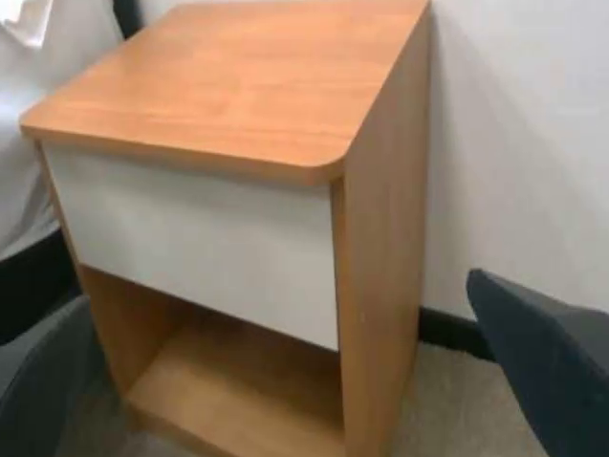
Question: How far back from the lens is the spot at pixel (462, 24)? Report lengths in centimetres. No need to be exact.
Answer: ~61 centimetres.

Question: Tell me how far into the scene the spot at pixel (424, 228) sits, measured from the camera. Report lengths in centimetres. No need to be exact.
Answer: ~75 centimetres.

Question: Give the pixel coordinates of the table.
Answer: (234, 96)

